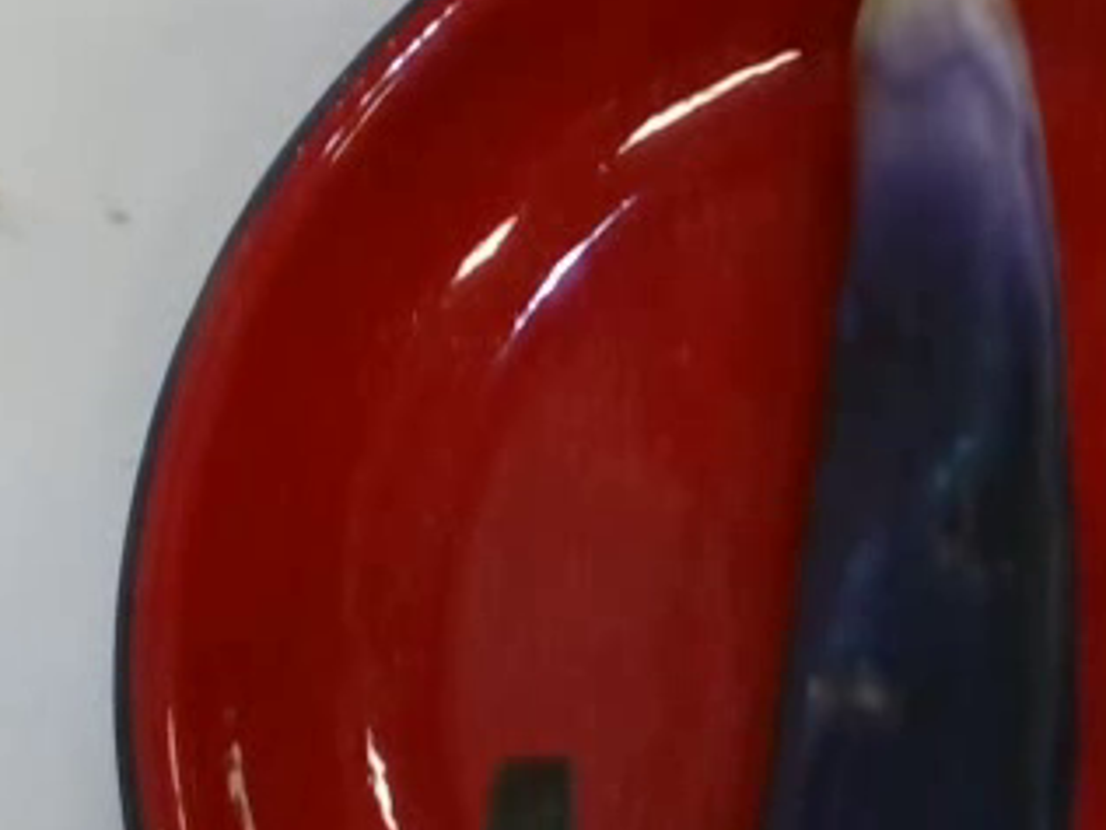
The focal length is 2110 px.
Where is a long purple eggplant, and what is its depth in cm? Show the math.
Pixel: (922, 765)
Endpoints: (813, 500), (1067, 525)
Size in the image = sqrt((1067 - 813)^2 + (525 - 500)^2) = 255 px
True size: about 3.2 cm
Distance = focal length * true size / size in the image = 2110 * 3.2 / 255 = 26.5 cm
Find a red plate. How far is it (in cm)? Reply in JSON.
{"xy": [474, 502], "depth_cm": 30.7}
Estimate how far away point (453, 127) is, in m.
0.310
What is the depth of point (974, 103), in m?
0.279
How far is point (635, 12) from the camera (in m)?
0.315
